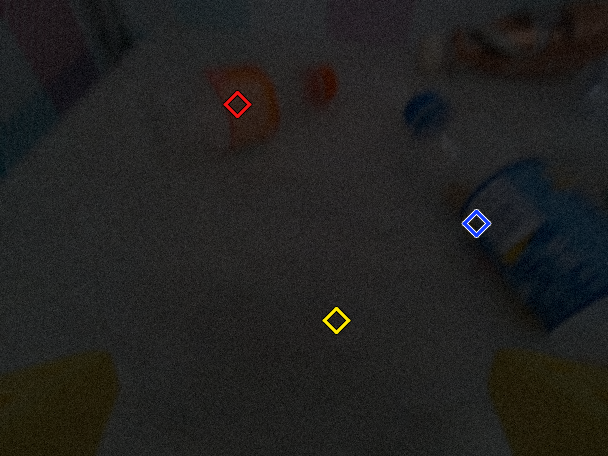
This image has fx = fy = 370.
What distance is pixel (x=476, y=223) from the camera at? roughly 8.0 inches
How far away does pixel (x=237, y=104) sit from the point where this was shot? roughly 9.9 inches
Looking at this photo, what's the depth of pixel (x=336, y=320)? roughly 8.0 inches
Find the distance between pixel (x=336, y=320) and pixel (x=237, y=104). roughly 6.1 inches
